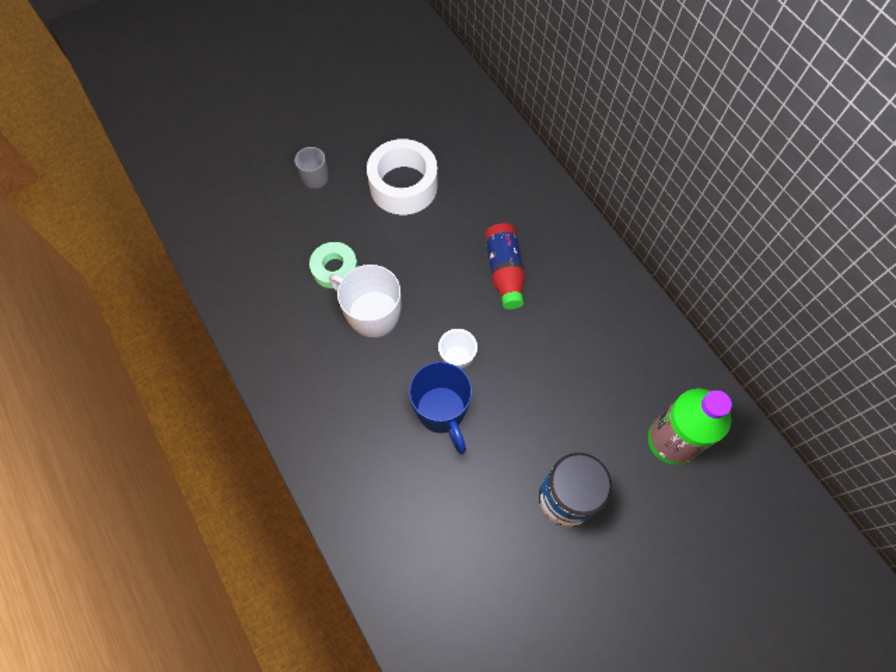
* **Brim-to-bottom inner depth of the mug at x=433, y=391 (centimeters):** 8.2
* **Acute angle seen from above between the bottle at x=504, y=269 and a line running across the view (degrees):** 83
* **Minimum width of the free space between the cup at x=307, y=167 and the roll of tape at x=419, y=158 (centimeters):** 6.7
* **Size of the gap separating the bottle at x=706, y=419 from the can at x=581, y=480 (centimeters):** 10.0
